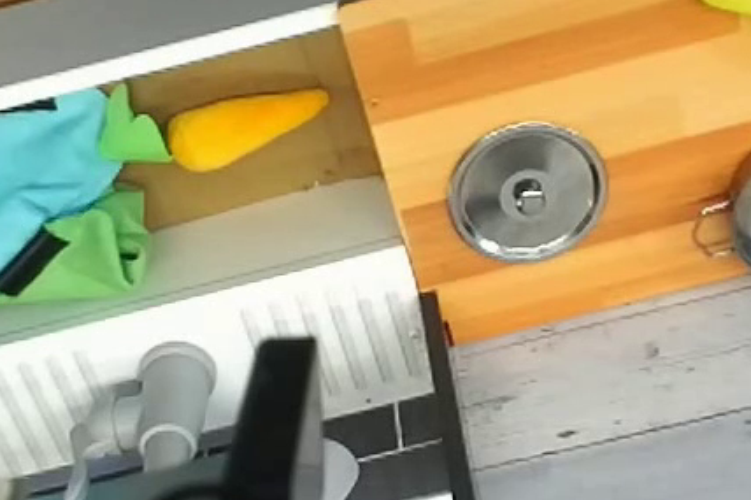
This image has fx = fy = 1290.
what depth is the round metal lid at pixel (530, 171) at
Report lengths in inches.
~31.5 inches
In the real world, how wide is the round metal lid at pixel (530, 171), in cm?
~9.7 centimetres
